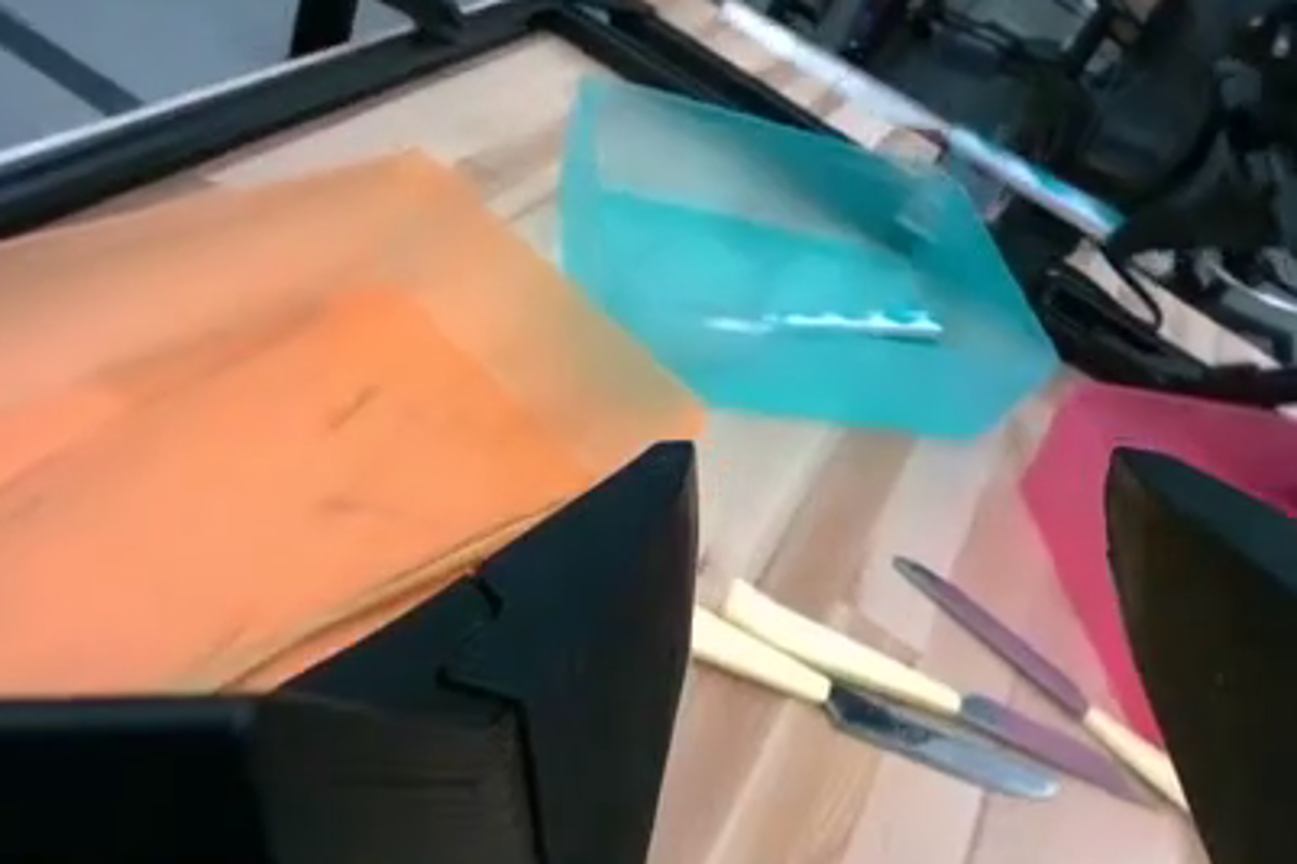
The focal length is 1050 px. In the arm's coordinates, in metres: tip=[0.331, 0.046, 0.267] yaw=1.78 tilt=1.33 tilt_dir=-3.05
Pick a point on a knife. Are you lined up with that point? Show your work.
Knife: at (726, 648)
Going straight down, the gripper lands: below the picture
Error right in the picture ≈ 0.078 m
Error up in the picture ≈ 0.178 m
Picture right, in the arm's axes = (cos(yaw), sin(yaw)) = (cos(1.78), sin(1.78)) = (-0.208, 0.978)
Picture up, in the arm's axes = (-sin(yaw), cos(yaw)) = (-0.978, -0.208)
Move = error right * picture right + error up * picture up = 0.078 * (-0.208, 0.978) + 0.178 * (-0.978, -0.208) = (-0.190, 0.039) m
Target = tip + move = (0.331, 0.046) + (-0.190, 0.039) = (0.141, 0.085) m
Distance to move = sqrt((-0.190)^2 + 0.039^2) = 0.194 m
Lined up (within 0.02 m)? 0.194 >= 0.02, so no
